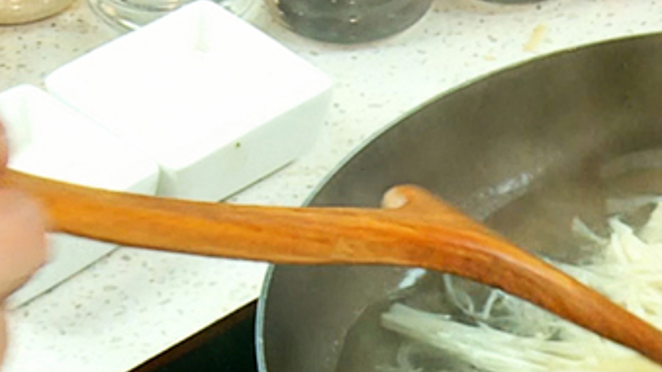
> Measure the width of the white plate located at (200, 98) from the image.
87mm or so.
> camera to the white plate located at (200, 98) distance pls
Looks like 846mm.
